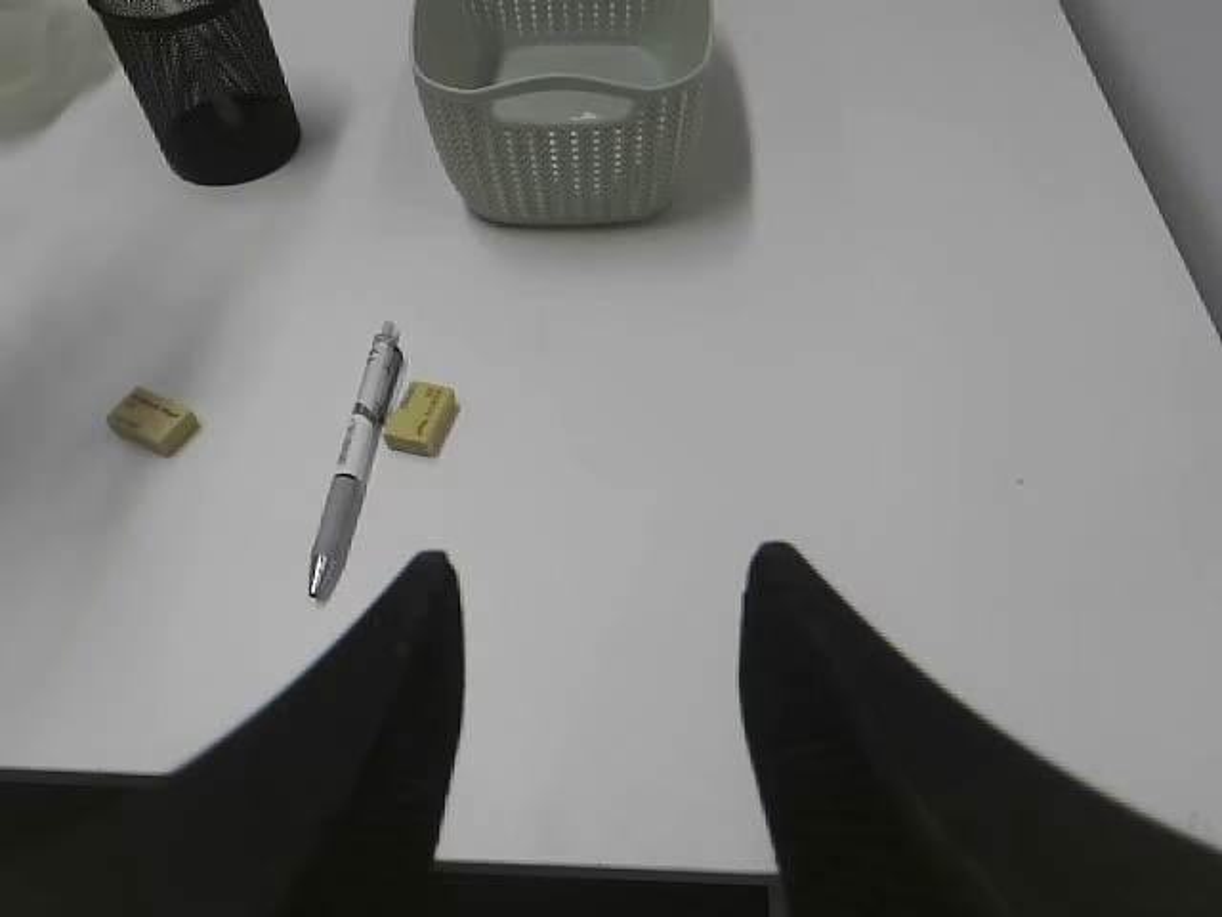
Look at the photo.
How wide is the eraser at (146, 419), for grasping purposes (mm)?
23 mm
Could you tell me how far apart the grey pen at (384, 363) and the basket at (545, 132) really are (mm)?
130 mm
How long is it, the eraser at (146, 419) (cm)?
3.4 cm
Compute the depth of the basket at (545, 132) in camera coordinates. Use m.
0.436 m
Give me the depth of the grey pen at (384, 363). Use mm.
429 mm
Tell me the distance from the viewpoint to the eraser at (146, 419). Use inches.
16.1 in
